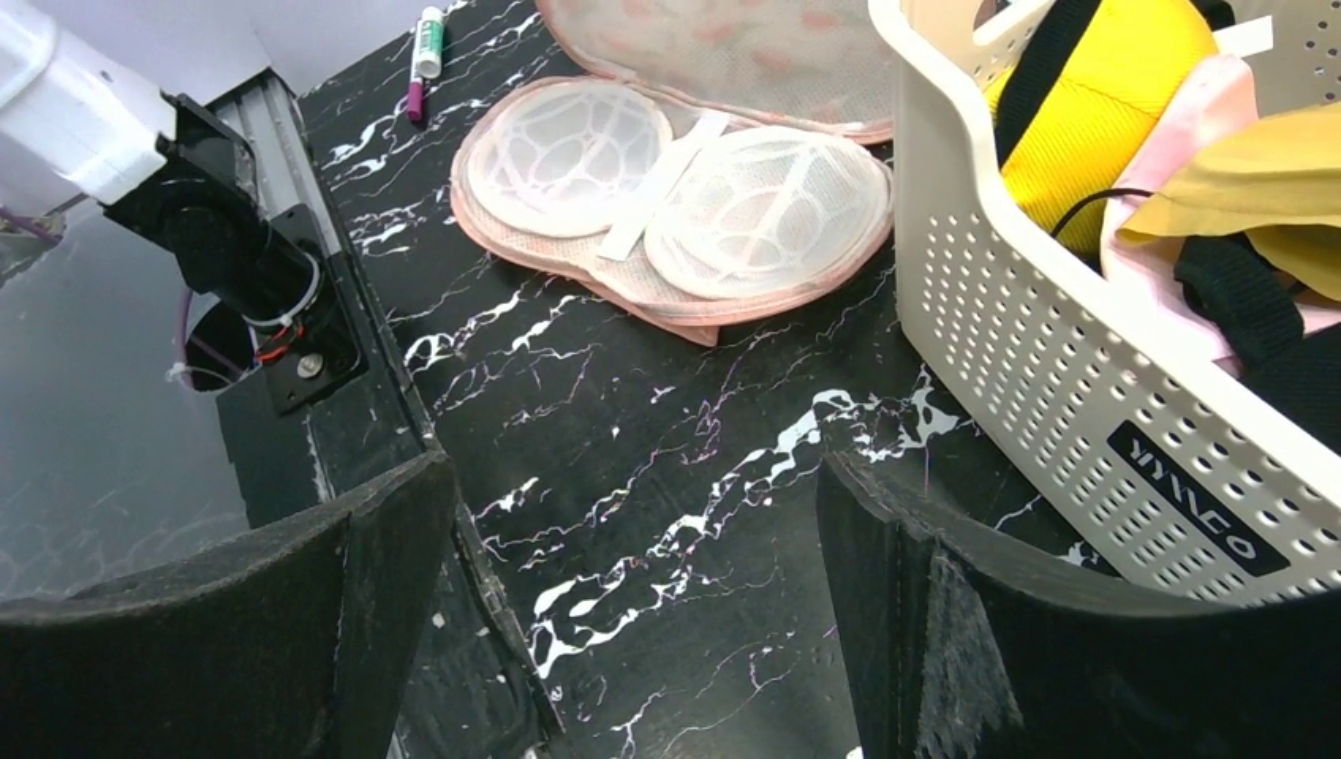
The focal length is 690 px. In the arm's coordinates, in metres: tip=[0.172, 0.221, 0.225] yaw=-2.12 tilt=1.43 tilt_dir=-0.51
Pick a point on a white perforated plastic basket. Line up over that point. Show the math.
White perforated plastic basket: pixel (1171, 465)
Where the gripper would land: (759, 645)
Error right in the image ≈ 0.148 m
Error up in the image ≈ 0.025 m
Image right, in the arm's axes = (cos(yaw), sin(yaw)) = (cos(-2.12), sin(-2.12)) = (-0.522, -0.853)
Image up, in the arm's axes = (-sin(yaw), cos(yaw)) = (0.853, -0.522)
Move = error right × image right + error up × image up = 0.148 × (-0.522, -0.853) + 0.025 × (0.853, -0.522) = (-0.056, -0.139) m
Goal = tip + move = (0.172, 0.221) + (-0.056, -0.139) = (0.116, 0.082) m
Length of the move = √((-0.056)² + (-0.139)²) = 0.150 m
Already lined up (within 0.02 m)? 0.150 ≥ 0.02, so no
